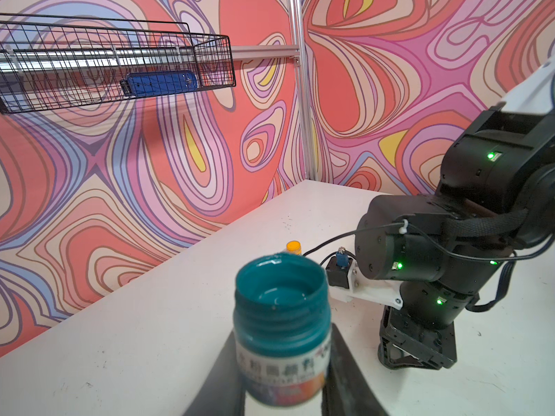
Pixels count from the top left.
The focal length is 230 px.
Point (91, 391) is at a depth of 36.1 cm.
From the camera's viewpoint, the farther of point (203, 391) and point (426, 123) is point (426, 123).
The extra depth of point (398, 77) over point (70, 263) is 14.7 cm.
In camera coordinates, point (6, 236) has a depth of 43.6 cm.
